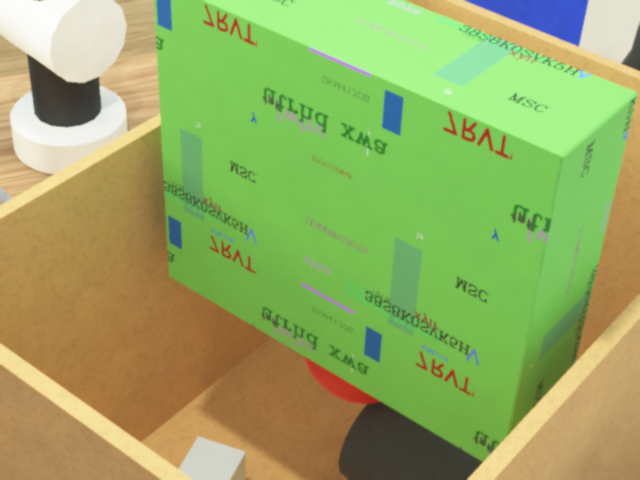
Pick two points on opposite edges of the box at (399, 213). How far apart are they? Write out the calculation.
Physical size ≈ 21.8 cm
Edges: (160, 119), (591, 289)
Size in pixels = √((591 − 160)² + (289 − 119)²) = 463 px
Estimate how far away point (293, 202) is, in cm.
55.2
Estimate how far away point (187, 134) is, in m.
0.579
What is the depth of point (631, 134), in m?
0.693
